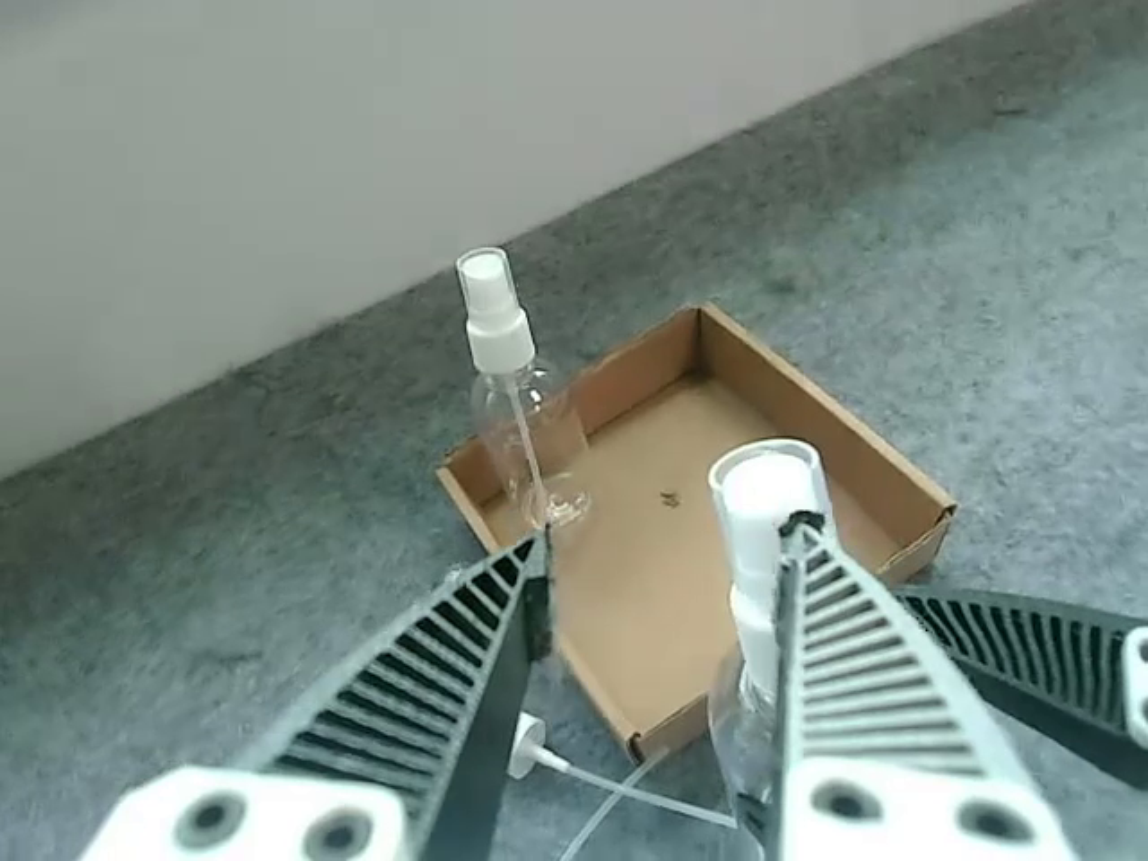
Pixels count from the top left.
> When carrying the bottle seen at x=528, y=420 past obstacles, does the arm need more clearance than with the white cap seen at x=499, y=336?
Yes
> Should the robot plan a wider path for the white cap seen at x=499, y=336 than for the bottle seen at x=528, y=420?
No
